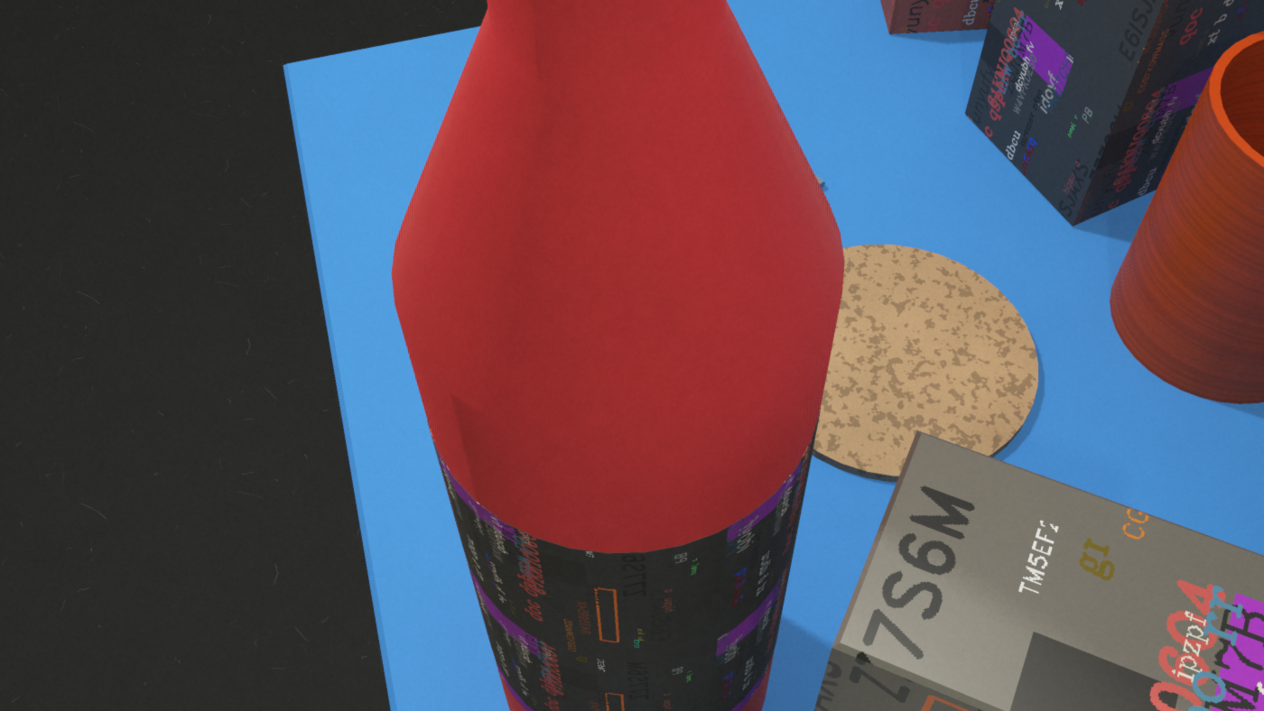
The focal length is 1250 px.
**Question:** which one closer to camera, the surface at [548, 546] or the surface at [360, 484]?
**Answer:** The closer one is the surface at [548, 546].

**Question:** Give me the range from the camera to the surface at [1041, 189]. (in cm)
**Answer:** It's 46.4 centimeters away.

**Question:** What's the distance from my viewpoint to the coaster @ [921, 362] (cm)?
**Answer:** 41.8 centimeters, roughly.

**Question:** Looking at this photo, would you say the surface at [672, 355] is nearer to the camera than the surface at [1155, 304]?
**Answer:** yes

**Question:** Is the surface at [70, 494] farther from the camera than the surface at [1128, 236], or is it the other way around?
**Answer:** It's the surface at [70, 494].

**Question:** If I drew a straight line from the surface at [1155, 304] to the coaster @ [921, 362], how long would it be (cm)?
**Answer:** approx 7.6 centimeters

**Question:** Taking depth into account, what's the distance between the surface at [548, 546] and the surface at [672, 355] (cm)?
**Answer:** Straight line: 5.6 centimeters.

